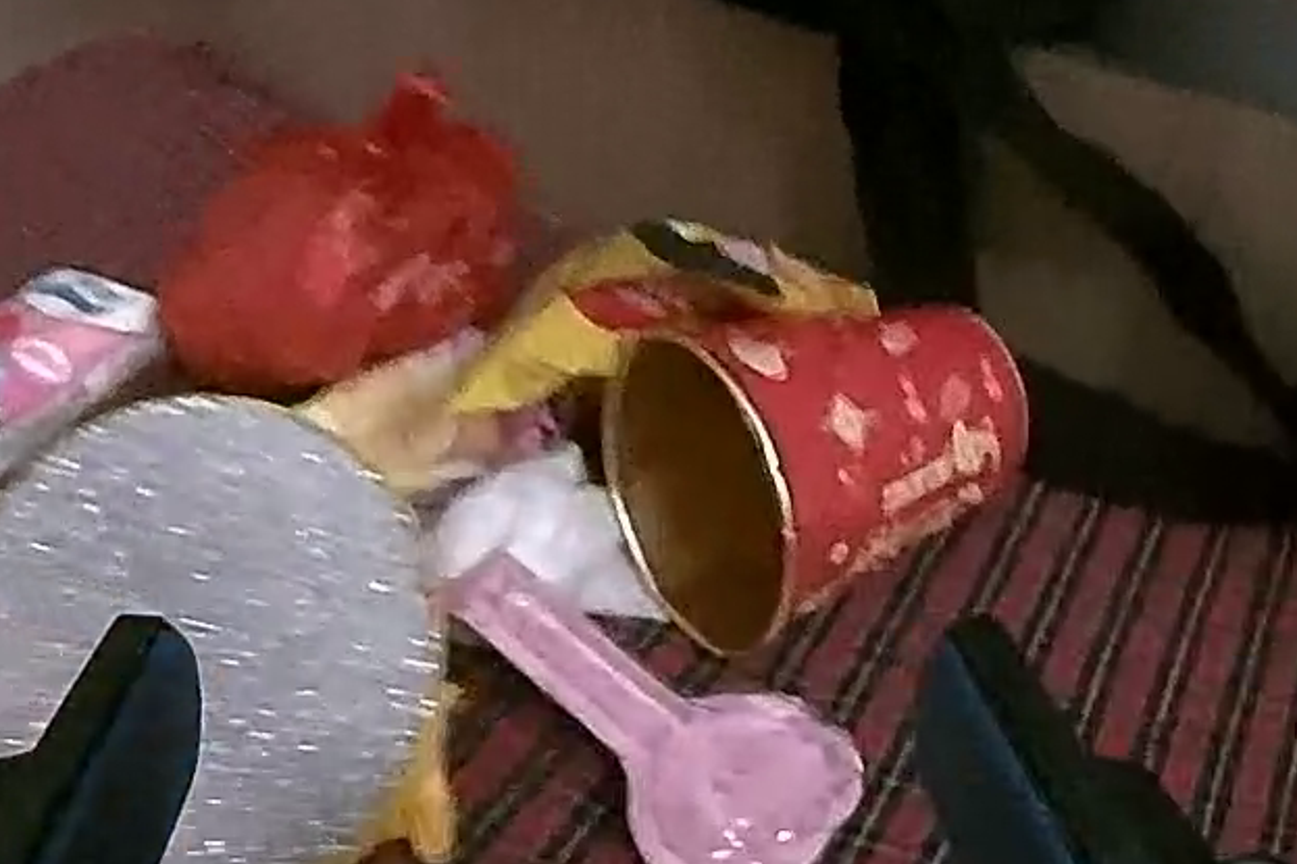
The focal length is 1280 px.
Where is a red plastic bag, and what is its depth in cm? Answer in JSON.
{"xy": [348, 248], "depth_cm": 31.8}
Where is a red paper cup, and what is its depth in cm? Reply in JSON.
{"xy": [775, 454], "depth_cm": 24.4}
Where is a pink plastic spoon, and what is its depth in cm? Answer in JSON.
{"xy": [742, 783], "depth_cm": 23.2}
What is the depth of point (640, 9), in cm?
38.3
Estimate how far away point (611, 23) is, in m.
0.39
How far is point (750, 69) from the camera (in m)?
0.37
